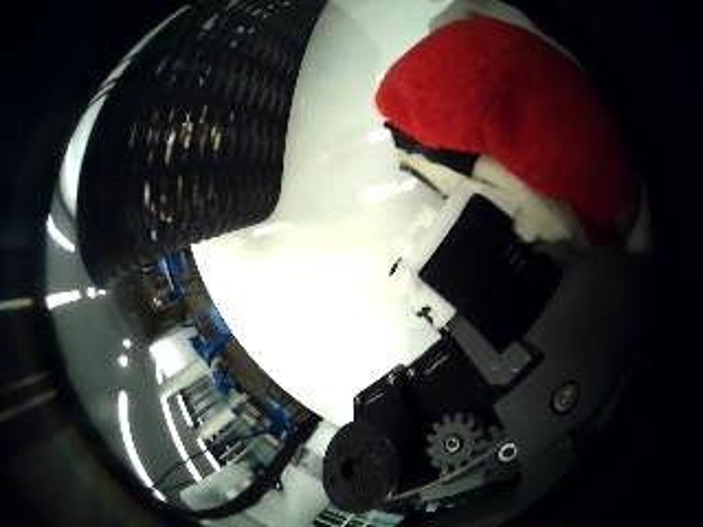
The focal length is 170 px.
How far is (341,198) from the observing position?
0.100 meters

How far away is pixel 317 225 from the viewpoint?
4.49 inches

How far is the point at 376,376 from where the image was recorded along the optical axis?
12.7 cm

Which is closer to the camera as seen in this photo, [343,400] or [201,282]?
[343,400]

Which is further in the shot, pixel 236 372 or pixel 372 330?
pixel 236 372

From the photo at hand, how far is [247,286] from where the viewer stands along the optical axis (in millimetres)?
190

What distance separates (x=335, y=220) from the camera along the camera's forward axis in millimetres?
106

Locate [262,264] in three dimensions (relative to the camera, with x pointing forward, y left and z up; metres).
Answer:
(0.160, 0.089, -0.005)

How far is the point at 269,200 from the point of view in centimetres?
11.7

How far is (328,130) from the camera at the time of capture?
0.297 ft

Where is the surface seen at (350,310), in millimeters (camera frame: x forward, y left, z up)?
(120, -2, -38)

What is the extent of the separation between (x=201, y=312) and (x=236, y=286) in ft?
18.753

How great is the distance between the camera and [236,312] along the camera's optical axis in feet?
0.785

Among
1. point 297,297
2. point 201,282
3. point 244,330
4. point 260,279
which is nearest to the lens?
point 297,297

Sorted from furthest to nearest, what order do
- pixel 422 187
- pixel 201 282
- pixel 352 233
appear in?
1. pixel 201 282
2. pixel 352 233
3. pixel 422 187

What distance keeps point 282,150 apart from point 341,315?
0.449 ft

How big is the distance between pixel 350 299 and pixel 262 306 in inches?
5.05

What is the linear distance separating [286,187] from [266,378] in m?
3.742

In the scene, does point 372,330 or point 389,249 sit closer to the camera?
point 389,249

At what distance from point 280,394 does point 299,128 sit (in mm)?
3544

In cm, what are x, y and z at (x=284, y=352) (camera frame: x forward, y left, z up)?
(19.2, 8.4, -12.2)

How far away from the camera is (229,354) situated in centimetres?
348.5

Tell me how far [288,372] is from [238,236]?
0.667 feet
